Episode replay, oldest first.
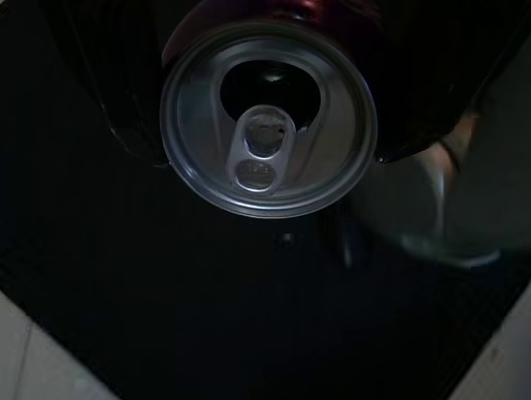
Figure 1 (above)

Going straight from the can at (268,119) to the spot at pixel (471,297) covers 67 cm.
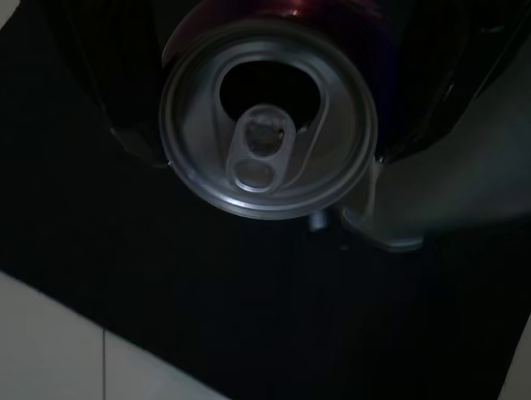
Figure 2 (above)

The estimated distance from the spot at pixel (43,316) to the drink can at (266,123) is 68 cm.
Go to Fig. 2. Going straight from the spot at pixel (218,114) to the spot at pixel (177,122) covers 1 cm.
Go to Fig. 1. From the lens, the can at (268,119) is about 8 cm away.
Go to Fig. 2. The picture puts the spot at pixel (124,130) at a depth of 8 cm.
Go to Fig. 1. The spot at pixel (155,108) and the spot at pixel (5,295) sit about 70 cm from each other.
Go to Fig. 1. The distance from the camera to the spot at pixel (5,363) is 63 cm.
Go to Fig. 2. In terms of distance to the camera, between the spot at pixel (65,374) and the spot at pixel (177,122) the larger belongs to the spot at pixel (65,374).
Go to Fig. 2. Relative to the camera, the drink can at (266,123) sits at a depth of 8 cm.
